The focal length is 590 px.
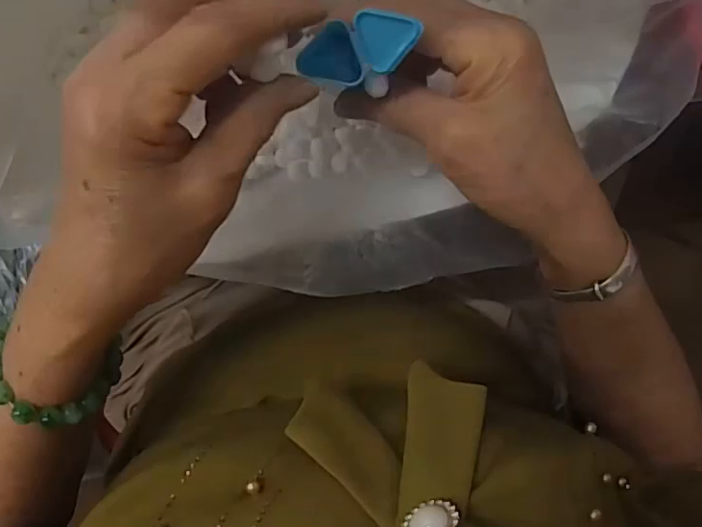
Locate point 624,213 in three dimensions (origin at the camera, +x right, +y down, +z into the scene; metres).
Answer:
(0.296, -0.053, 0.585)

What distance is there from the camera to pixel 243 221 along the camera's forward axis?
0.306 meters

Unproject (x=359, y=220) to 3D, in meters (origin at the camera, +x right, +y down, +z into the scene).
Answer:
(0.004, -0.022, 0.305)

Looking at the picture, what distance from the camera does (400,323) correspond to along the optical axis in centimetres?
33.1

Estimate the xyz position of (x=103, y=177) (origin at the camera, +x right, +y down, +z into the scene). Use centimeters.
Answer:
(-7.2, -2.6, 16.3)

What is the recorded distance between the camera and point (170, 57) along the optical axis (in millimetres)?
158

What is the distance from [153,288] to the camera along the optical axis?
19.3 centimetres

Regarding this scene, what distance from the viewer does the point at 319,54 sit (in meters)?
0.237

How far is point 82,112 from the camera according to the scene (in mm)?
153

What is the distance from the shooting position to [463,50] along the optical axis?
0.677 feet

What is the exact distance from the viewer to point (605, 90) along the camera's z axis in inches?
11.23

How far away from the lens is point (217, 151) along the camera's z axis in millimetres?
185
